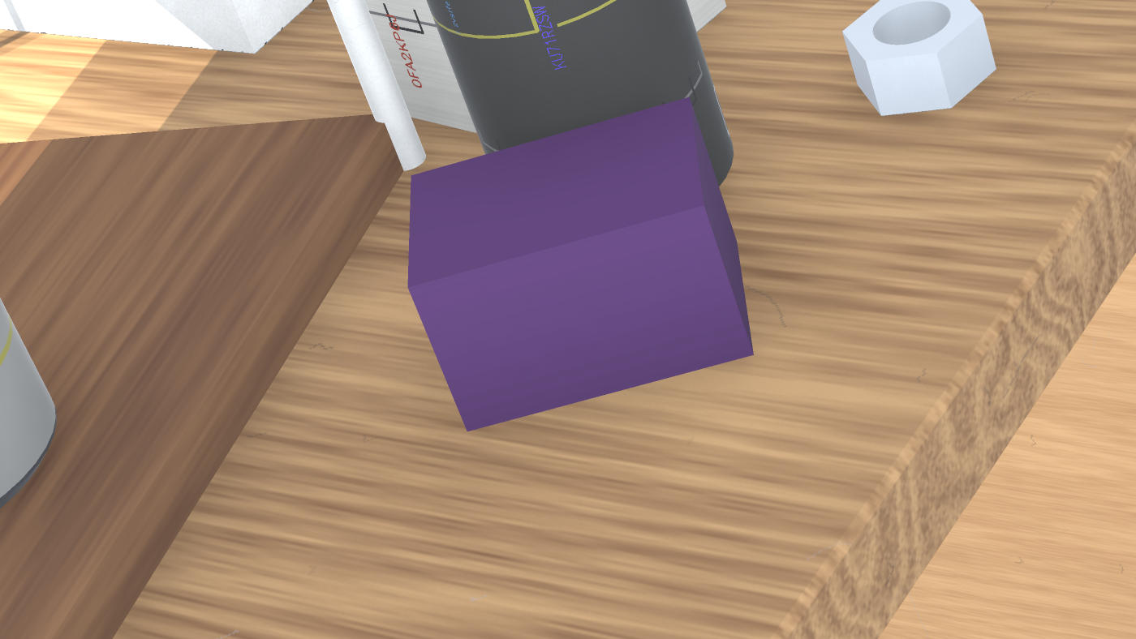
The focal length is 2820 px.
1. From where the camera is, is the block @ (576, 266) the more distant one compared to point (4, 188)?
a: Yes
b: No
b: No
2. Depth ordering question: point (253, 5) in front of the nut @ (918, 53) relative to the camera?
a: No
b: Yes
a: No
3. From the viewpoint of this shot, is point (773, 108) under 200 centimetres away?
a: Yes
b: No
a: Yes
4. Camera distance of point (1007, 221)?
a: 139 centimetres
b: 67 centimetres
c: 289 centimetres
b: 67 centimetres
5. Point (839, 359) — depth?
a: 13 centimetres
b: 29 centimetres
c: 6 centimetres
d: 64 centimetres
d: 64 centimetres
